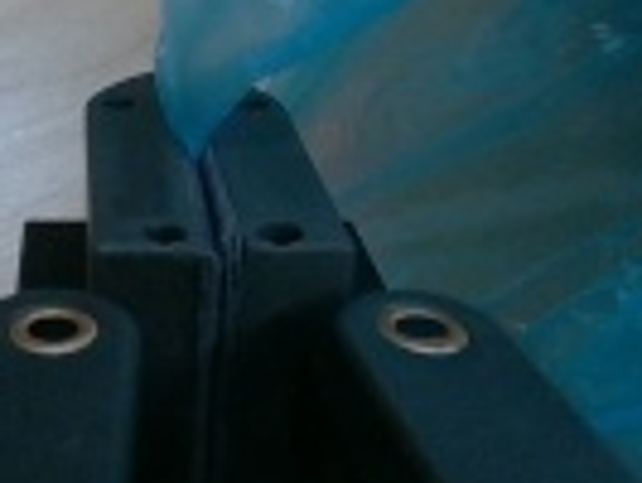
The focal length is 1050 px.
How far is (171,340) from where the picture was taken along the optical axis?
3.22 inches

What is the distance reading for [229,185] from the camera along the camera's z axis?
0.090m

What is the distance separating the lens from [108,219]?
0.082 meters

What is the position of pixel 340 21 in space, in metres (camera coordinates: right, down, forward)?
(0.001, -0.019, 0.094)

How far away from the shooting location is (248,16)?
9.2cm

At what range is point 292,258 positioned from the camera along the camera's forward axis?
8.2 centimetres

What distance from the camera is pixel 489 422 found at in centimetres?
6.8

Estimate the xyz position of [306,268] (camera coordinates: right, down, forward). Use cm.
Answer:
(-0.1, 0.2, 8.2)

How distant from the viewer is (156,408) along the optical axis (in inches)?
3.26

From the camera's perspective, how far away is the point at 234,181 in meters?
0.090

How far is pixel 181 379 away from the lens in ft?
0.271

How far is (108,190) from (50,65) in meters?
0.210

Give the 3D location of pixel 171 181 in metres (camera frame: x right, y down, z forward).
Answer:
(-0.013, -0.005, 0.090)
